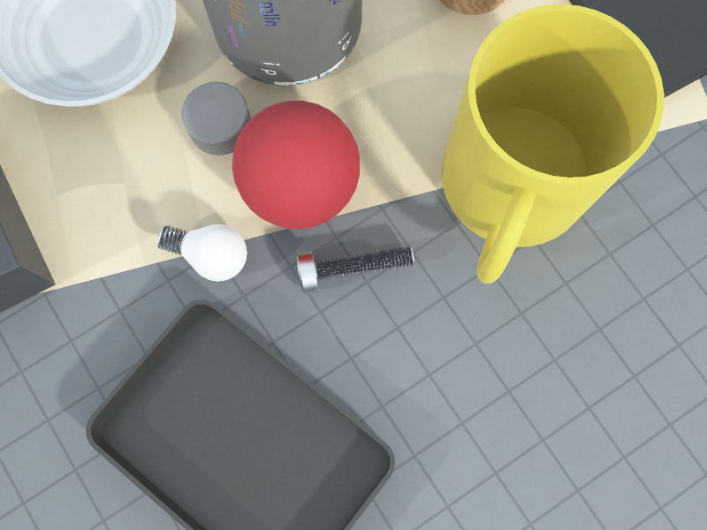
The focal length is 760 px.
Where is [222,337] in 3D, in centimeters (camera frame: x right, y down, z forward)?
(-7.1, 3.9, 40.9)

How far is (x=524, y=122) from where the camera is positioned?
43.6cm

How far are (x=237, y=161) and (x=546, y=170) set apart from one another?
0.570 ft

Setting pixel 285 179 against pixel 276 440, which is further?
pixel 276 440

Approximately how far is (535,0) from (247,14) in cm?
18.8

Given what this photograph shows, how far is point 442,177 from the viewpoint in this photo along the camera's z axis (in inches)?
16.95

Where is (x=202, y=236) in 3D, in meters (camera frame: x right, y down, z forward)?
(-0.078, -0.015, 0.396)

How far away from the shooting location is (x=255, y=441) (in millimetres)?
397

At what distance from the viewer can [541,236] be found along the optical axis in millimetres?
404

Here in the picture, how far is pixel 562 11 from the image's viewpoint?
0.340 m

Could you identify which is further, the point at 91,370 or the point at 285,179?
the point at 91,370

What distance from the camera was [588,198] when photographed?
34.8 cm

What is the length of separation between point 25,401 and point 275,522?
148 millimetres

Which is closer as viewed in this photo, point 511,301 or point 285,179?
point 285,179

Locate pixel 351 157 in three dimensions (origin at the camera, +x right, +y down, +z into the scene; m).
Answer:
(-0.001, -0.054, 0.382)

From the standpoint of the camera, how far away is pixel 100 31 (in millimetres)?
449

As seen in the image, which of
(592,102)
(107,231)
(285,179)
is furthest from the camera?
(107,231)

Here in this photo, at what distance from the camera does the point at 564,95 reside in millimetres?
409

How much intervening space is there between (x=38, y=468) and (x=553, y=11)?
340 mm

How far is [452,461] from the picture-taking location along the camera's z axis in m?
0.397

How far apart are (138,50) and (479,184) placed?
8.71 inches

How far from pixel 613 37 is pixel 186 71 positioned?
0.240m

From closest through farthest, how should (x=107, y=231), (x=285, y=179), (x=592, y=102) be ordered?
(x=285, y=179) → (x=592, y=102) → (x=107, y=231)
